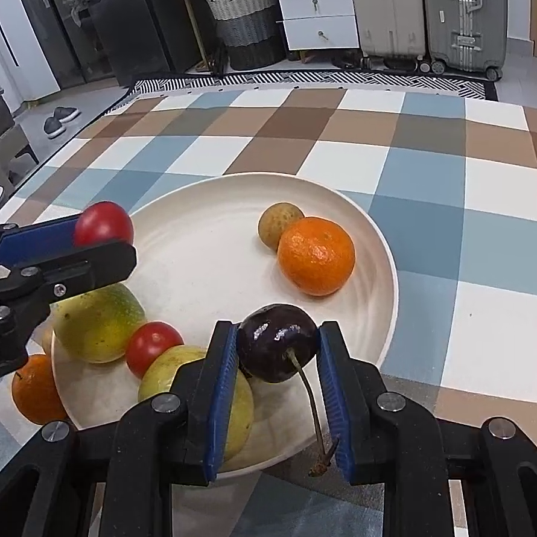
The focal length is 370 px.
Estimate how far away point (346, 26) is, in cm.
168.9
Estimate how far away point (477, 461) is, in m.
0.06
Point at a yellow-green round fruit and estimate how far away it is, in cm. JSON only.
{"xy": [95, 325], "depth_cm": 19.7}
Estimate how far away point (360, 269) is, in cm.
23.4
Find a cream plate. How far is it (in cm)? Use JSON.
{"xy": [206, 268], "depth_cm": 27.4}
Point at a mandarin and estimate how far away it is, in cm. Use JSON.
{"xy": [317, 251], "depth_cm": 21.3}
